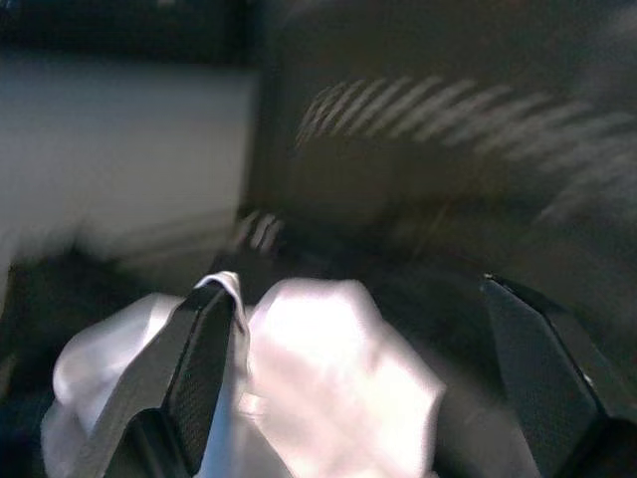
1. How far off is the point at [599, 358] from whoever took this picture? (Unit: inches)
2.9 inches
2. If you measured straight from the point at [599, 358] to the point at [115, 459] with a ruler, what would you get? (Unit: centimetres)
8.5 centimetres
